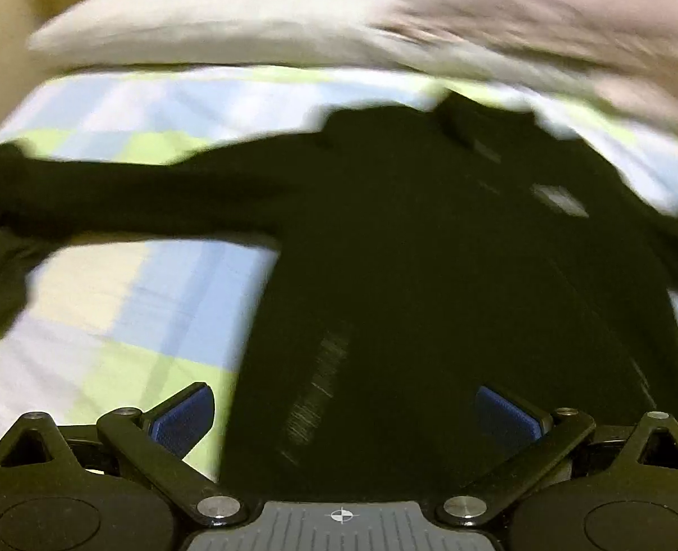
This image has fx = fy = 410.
Give the depth of the folded pinkish blanket at column 567, row 26 relative to the camera. Measure in centimetres.
Answer:
57.1 cm, roughly.
The white striped duvet at column 208, row 21 to the folded pinkish blanket at column 567, row 26, how far? Measure in centimetres.
Answer:
Best guess: 64.1 cm.
So how far is the checked bedsheet at column 118, row 324 from the black zip jacket at column 455, row 279? Measure in centimetres.
Answer:
That's roughly 32.0 cm.
Looking at this photo, is the white striped duvet at column 208, row 21 farther from the camera than the checked bedsheet at column 118, row 324? (Y/N)
Answer:
Y
